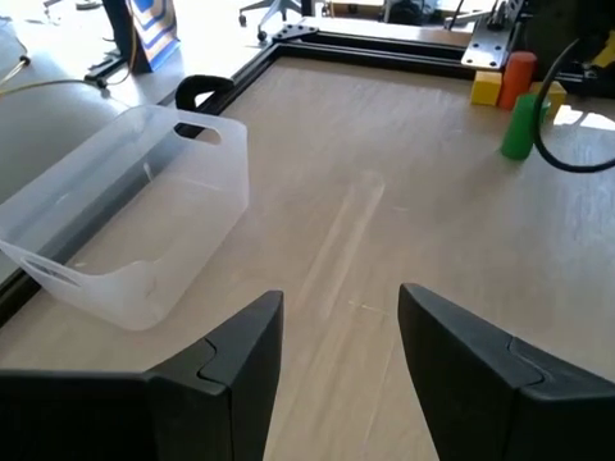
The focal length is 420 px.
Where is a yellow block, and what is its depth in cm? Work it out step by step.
Pixel: (487, 78)
Endpoints: (484, 104), (488, 72)
Size in pixels = √((488 - 484)² + (104 - 72)²) = 32 px
Actual size ≈ 3.8 cm
Depth = focal length · actual size / size in pixels = 420 · 3.8 / 32 = 49.9 cm
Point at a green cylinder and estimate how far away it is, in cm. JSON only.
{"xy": [519, 141], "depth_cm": 43.4}
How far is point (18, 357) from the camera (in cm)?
32.0
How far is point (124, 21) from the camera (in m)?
2.52
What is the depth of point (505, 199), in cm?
40.5
